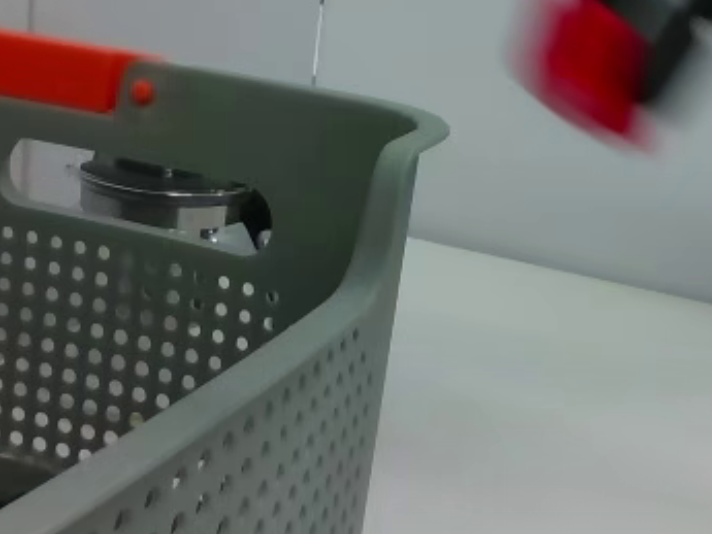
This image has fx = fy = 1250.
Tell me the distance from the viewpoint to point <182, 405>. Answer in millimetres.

253mm.

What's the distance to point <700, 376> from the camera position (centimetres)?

73.9cm.

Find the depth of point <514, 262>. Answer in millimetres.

923mm.

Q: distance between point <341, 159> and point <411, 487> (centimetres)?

20.3cm.

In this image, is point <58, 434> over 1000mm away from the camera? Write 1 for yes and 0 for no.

0

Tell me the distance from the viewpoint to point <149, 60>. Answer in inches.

17.5in.

